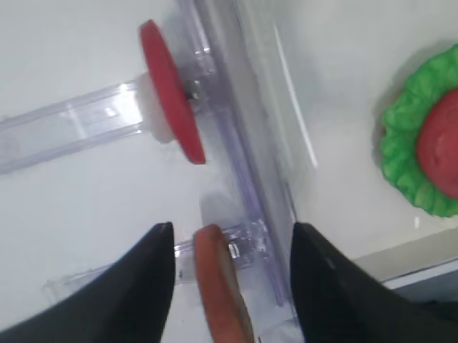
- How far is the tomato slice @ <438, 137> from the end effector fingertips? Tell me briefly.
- Measured at the fingertips, my distance to the tomato slice @ <438, 137> is 181 mm.
